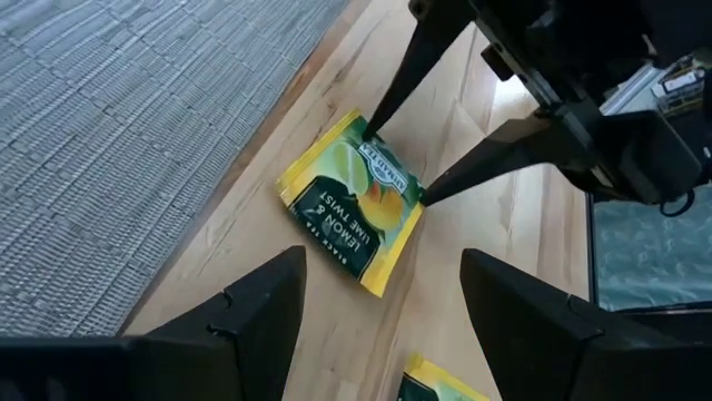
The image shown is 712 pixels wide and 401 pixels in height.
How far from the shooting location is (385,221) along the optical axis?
18.0cm

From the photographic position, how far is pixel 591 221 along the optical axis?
40.4 cm

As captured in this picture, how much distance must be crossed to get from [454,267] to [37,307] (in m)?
0.187

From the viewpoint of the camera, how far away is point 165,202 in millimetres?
120

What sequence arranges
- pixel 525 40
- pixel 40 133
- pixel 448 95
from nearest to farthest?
pixel 40 133 < pixel 525 40 < pixel 448 95

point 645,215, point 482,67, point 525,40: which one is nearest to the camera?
point 525,40

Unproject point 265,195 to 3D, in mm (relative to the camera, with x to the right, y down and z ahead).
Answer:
(-38, -3, 146)

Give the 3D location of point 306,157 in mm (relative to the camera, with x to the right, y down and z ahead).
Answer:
(-23, -21, 163)

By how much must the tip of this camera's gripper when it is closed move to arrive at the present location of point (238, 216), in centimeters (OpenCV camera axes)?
(-5.5, -1.4, 2.7)

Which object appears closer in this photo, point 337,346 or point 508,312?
point 508,312

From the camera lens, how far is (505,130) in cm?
18.9

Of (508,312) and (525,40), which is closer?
(508,312)

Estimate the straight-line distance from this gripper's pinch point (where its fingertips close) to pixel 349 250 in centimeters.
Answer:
5.4

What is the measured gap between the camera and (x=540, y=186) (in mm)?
335

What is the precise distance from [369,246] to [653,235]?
8.334 ft

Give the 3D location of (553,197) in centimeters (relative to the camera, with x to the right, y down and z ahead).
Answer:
(18.9, -0.6, 34.8)

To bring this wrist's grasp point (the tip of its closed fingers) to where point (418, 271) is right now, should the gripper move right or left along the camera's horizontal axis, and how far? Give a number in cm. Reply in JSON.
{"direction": "right", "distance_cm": 2.2}

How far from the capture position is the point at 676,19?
0.110m

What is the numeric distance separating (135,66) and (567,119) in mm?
180

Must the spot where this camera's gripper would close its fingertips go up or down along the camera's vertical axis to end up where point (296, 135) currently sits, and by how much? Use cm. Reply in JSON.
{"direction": "up", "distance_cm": 5.0}

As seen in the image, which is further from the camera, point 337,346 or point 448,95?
point 448,95

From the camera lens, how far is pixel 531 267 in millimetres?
280

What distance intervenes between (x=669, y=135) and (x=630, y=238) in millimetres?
2480

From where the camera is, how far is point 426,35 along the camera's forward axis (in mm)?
170

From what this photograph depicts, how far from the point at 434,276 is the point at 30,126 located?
17.9 centimetres

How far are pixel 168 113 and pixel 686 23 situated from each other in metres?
0.172

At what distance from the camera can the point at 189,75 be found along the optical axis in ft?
0.452
